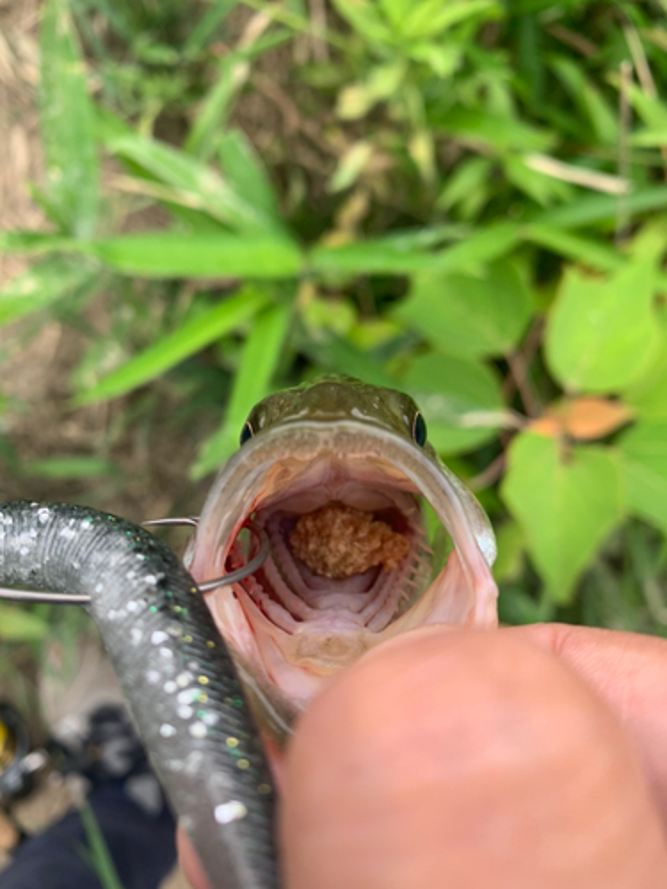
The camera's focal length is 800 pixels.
Input: The green leaf @ column 200, row 255: how wide? Tell me briefly.
Output: About 2.3 centimeters, judging by the image.
Input: What depth does the camera see the green leaf @ column 200, row 255 at? Tell me briefly.
Output: 44.5 centimeters or so.
